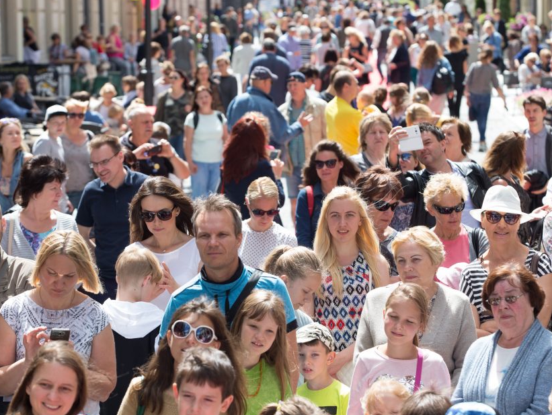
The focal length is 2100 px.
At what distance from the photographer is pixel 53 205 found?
49.0ft

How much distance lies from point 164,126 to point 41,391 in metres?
13.1

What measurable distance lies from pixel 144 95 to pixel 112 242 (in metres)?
16.1

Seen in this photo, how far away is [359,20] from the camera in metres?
64.7

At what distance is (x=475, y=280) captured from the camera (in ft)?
39.7

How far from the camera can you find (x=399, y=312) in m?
10.2

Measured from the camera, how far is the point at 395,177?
14981mm

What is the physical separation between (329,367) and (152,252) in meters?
1.73

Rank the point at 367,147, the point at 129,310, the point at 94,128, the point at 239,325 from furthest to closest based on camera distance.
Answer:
the point at 94,128 > the point at 367,147 > the point at 129,310 > the point at 239,325

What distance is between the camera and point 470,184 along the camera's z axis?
1638cm

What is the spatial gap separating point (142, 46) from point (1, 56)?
6.60 m

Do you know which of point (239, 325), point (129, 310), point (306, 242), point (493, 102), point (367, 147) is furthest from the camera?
point (493, 102)

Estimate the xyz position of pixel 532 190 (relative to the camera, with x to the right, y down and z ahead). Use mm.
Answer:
(2369, -159, 19402)

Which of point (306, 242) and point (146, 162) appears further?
point (146, 162)

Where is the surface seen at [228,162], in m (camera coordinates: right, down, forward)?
(-0.41, -0.39, 18.20)

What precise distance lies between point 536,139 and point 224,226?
11.6m

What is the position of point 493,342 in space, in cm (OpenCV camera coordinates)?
(101, 63, 978)

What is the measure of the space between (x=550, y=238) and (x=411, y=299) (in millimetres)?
2987

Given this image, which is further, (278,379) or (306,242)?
(306,242)

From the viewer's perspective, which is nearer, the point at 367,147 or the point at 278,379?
the point at 278,379

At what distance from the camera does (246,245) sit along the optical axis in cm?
1507

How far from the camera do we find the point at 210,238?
987cm

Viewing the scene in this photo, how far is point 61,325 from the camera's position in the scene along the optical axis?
1064 centimetres
